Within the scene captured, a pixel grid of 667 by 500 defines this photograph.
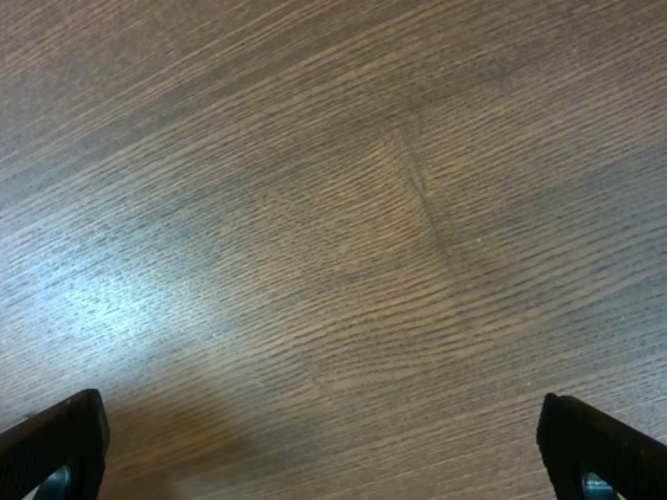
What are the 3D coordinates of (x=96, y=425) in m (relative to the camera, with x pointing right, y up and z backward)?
(-0.047, -0.035, -0.090)

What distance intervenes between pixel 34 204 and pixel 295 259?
5.41 inches

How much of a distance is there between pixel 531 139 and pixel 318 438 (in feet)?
0.54

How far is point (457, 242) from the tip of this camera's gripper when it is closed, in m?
0.12

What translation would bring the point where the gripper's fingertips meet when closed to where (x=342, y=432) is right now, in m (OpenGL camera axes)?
(0.004, -0.051, -0.116)

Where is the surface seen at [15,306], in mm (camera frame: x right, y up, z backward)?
(-164, -29, -232)

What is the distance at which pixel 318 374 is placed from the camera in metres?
0.21

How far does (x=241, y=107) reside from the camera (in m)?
0.21

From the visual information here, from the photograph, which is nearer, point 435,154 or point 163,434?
point 435,154

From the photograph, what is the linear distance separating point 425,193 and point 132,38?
0.16 meters

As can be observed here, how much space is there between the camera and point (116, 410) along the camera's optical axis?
0.749ft

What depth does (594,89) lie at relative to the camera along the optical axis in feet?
0.60

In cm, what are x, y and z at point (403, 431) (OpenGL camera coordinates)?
(3.2, -8.3, -20.6)

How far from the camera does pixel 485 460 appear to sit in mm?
202

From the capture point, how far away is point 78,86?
0.713 feet

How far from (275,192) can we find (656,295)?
168mm

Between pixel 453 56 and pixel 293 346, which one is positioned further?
pixel 293 346

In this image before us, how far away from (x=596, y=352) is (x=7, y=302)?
285 millimetres

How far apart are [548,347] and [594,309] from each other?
0.99 inches

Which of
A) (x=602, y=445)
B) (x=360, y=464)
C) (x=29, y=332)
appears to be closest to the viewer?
(x=602, y=445)

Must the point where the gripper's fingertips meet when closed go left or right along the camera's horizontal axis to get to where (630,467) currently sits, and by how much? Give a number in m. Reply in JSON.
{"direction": "right", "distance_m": 0.046}

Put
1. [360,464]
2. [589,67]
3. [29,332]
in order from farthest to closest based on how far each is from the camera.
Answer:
[29,332], [360,464], [589,67]

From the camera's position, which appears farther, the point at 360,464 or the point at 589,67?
the point at 360,464

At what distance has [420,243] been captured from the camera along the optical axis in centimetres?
19.9

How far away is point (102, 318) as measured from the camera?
225 millimetres

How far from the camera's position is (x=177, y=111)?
8.30 inches

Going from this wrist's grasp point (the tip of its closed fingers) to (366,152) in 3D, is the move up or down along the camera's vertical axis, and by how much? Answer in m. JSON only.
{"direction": "up", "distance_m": 0.078}
